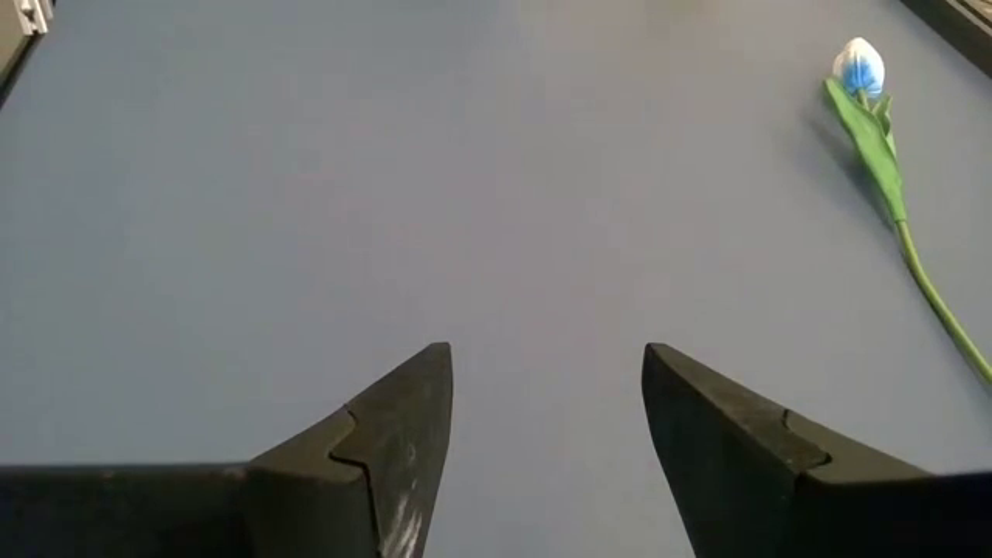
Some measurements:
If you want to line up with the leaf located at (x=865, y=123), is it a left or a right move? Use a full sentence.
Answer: The side of the gripper that the leaf located at (x=865, y=123) is on is the right.
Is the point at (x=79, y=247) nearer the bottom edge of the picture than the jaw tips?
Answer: No.
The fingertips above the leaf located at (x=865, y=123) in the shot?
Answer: No.
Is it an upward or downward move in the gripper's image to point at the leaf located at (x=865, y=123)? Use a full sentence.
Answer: The gripper, to aim squarely at the leaf located at (x=865, y=123), must move in the image up.
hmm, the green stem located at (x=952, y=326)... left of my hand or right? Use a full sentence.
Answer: The green stem located at (x=952, y=326) is positioned to the gripper's right.
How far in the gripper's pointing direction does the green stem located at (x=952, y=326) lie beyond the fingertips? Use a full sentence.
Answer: The approach-axis offset between the TCP and the green stem located at (x=952, y=326) is 132 mm.
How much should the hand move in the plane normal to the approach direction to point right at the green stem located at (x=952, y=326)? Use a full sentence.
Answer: Aligning the claw with the green stem located at (x=952, y=326) in the gripper's own frame takes 217 mm right and 54 mm down.
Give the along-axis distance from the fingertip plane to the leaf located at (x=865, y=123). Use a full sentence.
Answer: To be level with the leaf located at (x=865, y=123), the gripper must still advance 231 mm.
